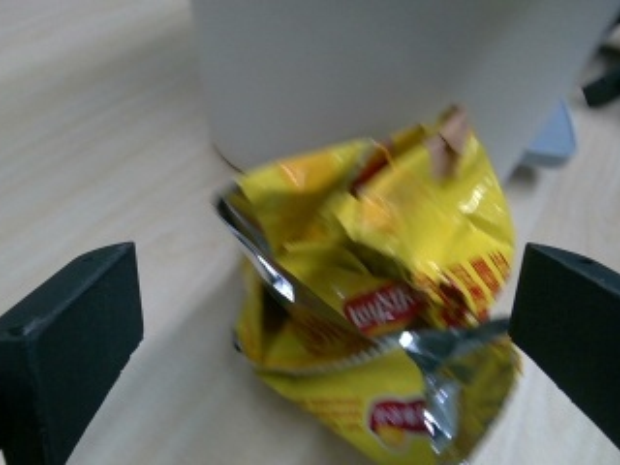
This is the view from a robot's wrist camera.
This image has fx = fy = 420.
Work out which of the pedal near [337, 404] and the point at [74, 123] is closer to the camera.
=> I can't see the pedal here.
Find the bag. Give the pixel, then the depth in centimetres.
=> [371, 291], 13 centimeters
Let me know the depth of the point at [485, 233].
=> Its depth is about 15 centimeters.
